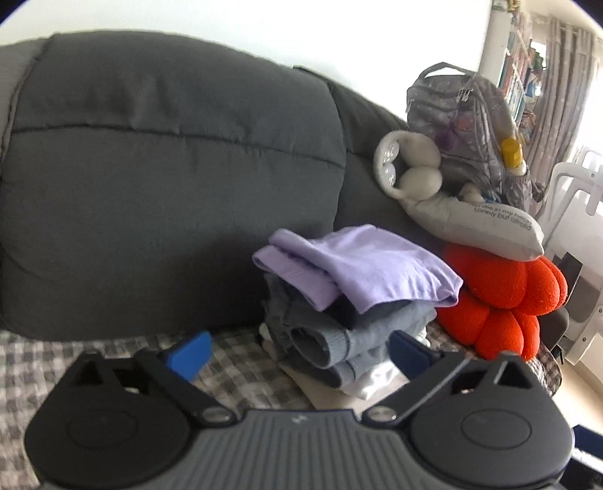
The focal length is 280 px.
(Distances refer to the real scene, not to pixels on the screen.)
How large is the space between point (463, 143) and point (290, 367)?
1.819 ft

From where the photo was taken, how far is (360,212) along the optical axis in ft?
1.851

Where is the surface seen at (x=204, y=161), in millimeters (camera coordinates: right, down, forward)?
(-126, -139, 345)

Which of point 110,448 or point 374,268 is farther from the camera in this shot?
point 374,268

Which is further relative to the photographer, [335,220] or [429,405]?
[335,220]

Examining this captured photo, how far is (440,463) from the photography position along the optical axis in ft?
0.140

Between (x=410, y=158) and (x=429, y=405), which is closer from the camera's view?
(x=429, y=405)

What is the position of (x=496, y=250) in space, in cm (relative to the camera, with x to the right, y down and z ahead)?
(41.3, -3.2, 48.3)

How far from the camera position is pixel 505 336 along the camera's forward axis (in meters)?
0.474

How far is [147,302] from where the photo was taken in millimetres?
319

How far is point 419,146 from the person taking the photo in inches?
22.07

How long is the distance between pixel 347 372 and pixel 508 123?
24.50 inches

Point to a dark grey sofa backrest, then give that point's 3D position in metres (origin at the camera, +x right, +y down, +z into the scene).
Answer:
(170, 189), at (-0.161, -0.096, 0.319)

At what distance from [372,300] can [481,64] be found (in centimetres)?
165.4

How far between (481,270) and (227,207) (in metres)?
0.520

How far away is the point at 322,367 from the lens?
256 millimetres

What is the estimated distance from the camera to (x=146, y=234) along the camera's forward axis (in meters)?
0.305

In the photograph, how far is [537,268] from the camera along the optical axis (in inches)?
18.08
